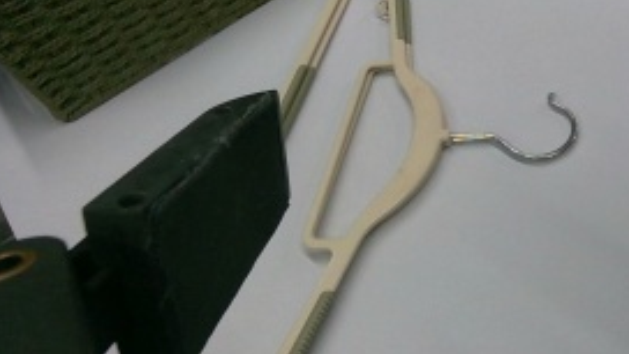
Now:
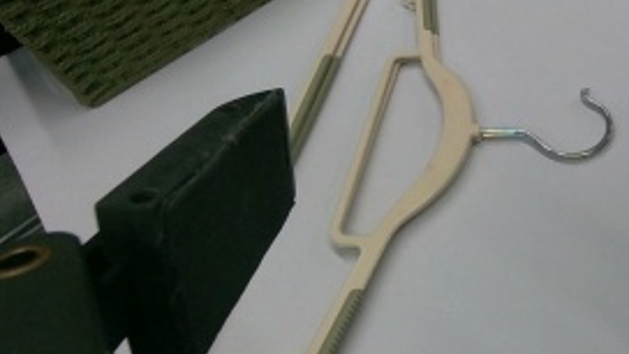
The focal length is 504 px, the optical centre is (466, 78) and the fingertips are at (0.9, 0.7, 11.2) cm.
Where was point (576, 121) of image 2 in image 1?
[543, 124]
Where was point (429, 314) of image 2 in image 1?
[399, 313]
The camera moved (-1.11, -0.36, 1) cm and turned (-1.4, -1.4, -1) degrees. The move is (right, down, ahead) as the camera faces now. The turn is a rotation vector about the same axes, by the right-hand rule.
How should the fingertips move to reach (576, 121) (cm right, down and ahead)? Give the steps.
Same point in image 1: (543, 124)
Lens distortion: small
Without the rotation = (543, 124) rotated by (1.4, 1.4, 1) degrees = (555, 113)
Disparity in x = 555 - 576 = -21 px
Pixels from centre = 555 - 466 = 89 px
Depth = (focal length * move right - pixels from centre * move ahead) / disparity = (504 * (-1.11) - 89 * 1) / (-21) = (-559.44 - 89) / (-21) = -648.44 / (-21) = 30.9 cm
Right of the camera = (x - centre x) * depth / focal length = (576 - 466) * 30.9 / 504 = 6.7 cm
Down from the camera = (y - centre y) * depth / focal length = (121 - 78) * 30.9 / 504 = 2.6 cm
Offset = (right, down, depth) - fingertips = (6.7, 2.6, 30.9) - (0.9, 0.7, 11.2) = (5.8, 1.9, 19.7) cm
Between the fingers? no
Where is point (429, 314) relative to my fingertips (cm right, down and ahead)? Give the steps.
Same point in image 1: (399, 313)
Lens distortion: small
Without the rotation = (399, 313) rotated by (1.4, 1.4, 1) degrees = (408, 296)
Disparity in x = 408 - 429 = -21 px
Pixels from centre = 408 - 466 = -58 px
Depth = (focal length * move right - pixels from centre * move ahead) / disparity = (504 * (-1.11) - (-58) * 1) / (-21) = (-559.44 - (-58)) / (-21) = -501.44 / (-21) = 23.9 cm
Right of the camera = (x - centre x) * depth / focal length = (429 - 466) * 23.9 / 504 = -1.8 cm
Down from the camera = (y - centre y) * depth / focal length = (314 - 78) * 23.9 / 504 = 11.2 cm
Offset = (right, down, depth) - fingertips = (-1.8, 11.2, 23.9) - (0.9, 0.7, 11.2) = (-2.7, 10.5, 12.7) cm
Between the fingers? no
